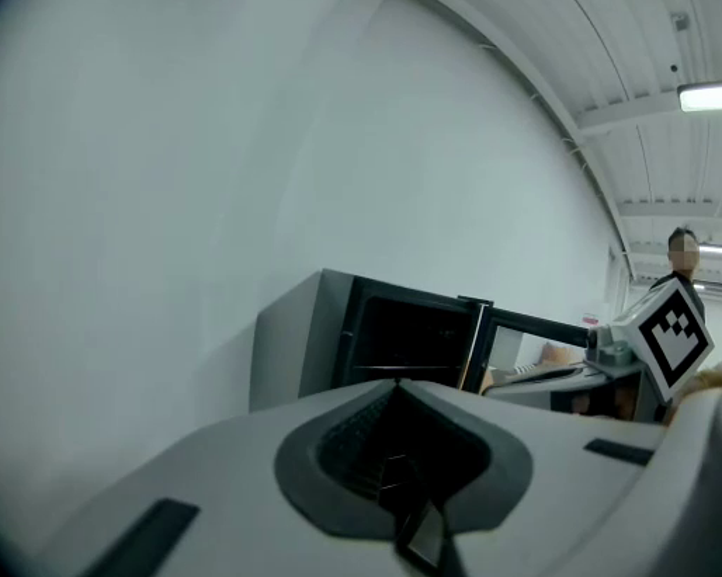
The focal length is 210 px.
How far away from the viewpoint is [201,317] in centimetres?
54.7

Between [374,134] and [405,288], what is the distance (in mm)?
648

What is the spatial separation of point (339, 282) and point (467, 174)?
86.2cm

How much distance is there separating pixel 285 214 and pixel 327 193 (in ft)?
0.52

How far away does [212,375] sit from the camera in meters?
0.58

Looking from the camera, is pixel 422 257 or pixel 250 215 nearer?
pixel 250 215

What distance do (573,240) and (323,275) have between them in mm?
2248

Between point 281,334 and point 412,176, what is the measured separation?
2.548ft

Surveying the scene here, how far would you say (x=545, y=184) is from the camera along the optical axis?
3.657 feet

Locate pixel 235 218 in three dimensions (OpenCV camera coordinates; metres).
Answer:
(-0.362, -0.195, 0.554)

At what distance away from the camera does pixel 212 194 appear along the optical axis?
0.51 m

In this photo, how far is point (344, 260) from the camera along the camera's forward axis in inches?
29.23

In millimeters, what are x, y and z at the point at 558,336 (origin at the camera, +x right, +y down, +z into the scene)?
(428, 112, 345)

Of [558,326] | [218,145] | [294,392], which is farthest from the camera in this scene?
[294,392]

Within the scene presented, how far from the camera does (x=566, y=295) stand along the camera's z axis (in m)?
1.44

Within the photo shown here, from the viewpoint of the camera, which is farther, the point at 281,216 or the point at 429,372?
the point at 281,216

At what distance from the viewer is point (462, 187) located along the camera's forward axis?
0.87 metres

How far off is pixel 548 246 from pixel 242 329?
6.230ft

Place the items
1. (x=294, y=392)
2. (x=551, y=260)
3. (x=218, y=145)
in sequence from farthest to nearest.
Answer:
(x=551, y=260)
(x=294, y=392)
(x=218, y=145)

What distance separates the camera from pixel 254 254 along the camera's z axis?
0.59 metres

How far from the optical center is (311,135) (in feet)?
2.05

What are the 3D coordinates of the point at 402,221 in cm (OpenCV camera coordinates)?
(15.9, -26.5, 79.2)

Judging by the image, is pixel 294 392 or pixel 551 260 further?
pixel 551 260
